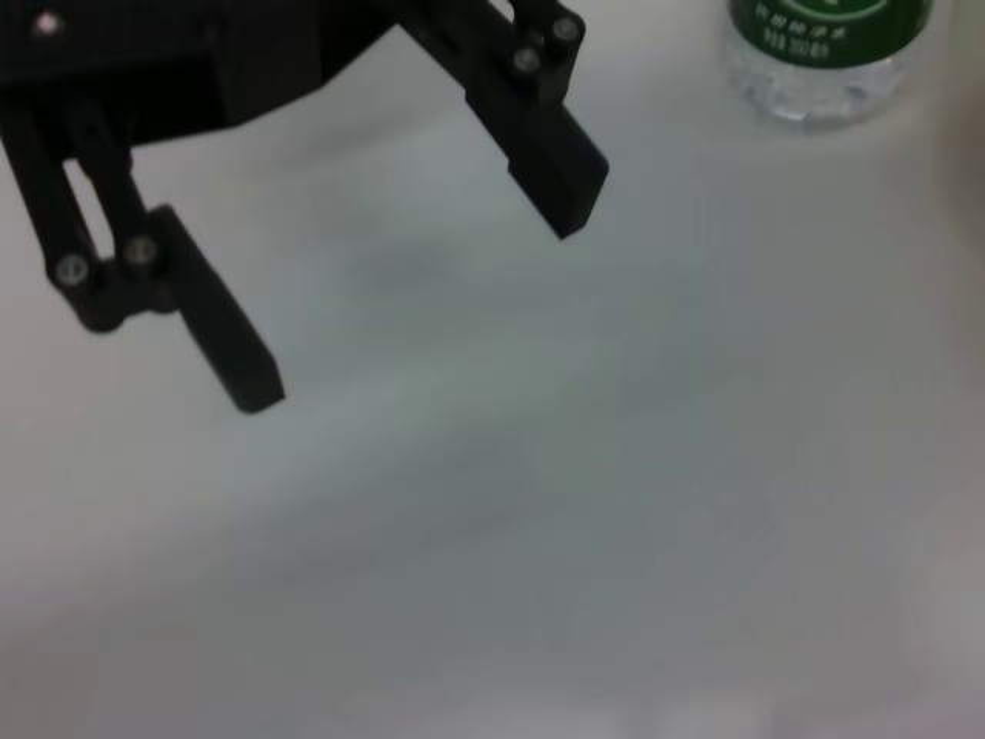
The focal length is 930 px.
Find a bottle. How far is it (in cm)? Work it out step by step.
Location: (816, 62)
Edge pixels: (727, 64), (913, 64)
Apparent size = 913 - 727 = 186 px
True size ≈ 5.7 cm
Depth = focal length · true size / apparent size = 930 · 5.7 / 186 = 28.5 cm
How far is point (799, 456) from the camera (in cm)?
25.7
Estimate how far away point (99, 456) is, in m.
0.290
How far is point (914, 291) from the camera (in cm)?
27.5
